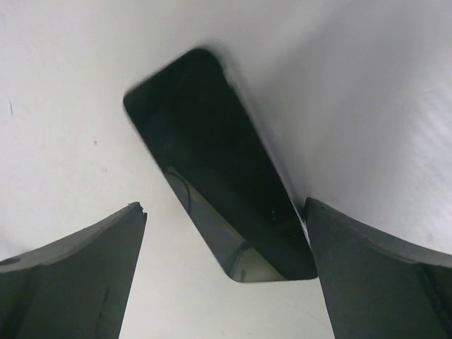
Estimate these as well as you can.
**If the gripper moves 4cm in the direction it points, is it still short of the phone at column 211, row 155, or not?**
no

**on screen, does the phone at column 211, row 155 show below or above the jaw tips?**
above

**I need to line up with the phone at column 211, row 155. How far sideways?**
0.7cm left

